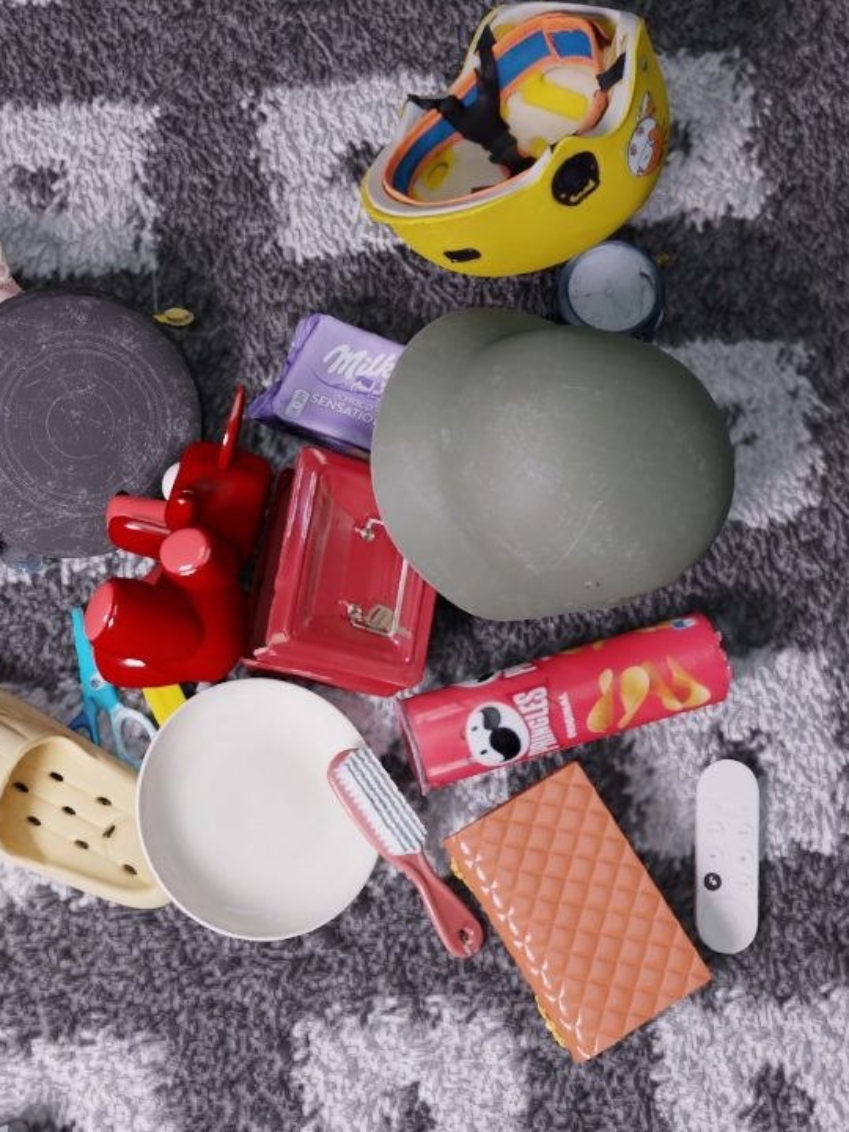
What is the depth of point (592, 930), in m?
0.976
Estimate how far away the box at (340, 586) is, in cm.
105.4
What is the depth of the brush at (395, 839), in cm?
101.8
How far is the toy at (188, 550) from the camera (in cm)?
101.3
